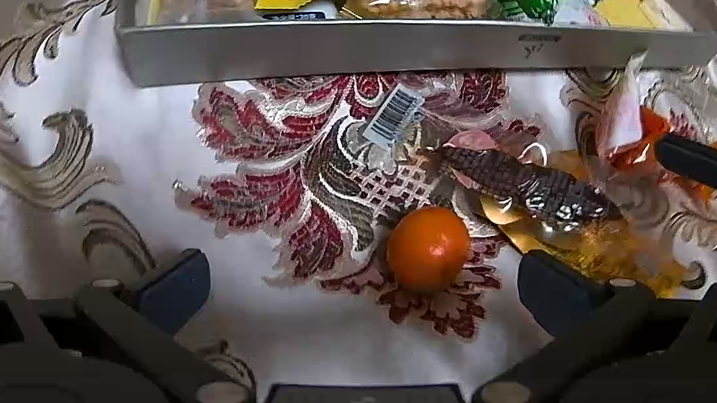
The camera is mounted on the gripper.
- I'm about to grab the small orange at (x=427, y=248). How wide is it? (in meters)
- 0.032 m
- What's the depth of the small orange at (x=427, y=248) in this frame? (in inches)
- 6.9 in
